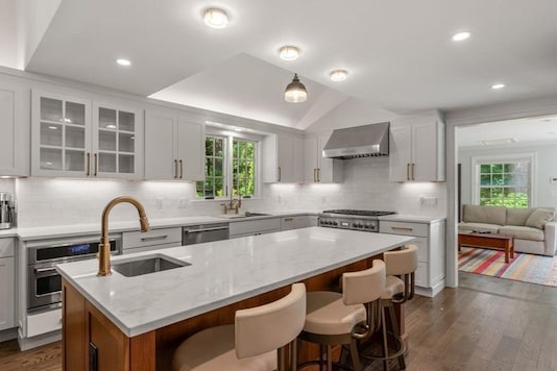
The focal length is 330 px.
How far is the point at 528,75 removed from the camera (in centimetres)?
311

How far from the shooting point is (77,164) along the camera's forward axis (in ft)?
10.8

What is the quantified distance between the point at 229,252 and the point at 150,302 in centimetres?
90

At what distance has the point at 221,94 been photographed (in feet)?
14.9

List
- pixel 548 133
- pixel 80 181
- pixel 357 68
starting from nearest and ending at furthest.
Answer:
pixel 357 68 → pixel 80 181 → pixel 548 133

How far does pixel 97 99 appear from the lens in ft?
11.1

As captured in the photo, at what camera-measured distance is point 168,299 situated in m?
1.24

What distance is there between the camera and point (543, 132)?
251 inches

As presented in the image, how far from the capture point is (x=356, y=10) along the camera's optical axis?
200cm

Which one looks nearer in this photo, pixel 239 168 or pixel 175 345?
pixel 175 345

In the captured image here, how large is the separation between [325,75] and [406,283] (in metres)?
1.95

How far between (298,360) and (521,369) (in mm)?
1711

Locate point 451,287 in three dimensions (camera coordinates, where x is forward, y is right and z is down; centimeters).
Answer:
(446, 234, 138)

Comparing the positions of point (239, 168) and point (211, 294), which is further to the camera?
point (239, 168)

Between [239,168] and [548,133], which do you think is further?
[548,133]

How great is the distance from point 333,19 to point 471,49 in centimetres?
121

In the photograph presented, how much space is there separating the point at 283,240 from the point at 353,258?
0.73m

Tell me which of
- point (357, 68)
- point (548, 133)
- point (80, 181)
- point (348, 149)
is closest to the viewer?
point (357, 68)

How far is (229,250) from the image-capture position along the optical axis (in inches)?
84.7

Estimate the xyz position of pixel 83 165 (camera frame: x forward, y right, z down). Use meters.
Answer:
(3.31, -1.94, -0.20)

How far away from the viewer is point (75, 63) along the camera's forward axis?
2.78 meters

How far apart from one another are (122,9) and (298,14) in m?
1.05

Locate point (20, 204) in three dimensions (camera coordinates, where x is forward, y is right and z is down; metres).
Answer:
(3.13, -2.44, 0.18)
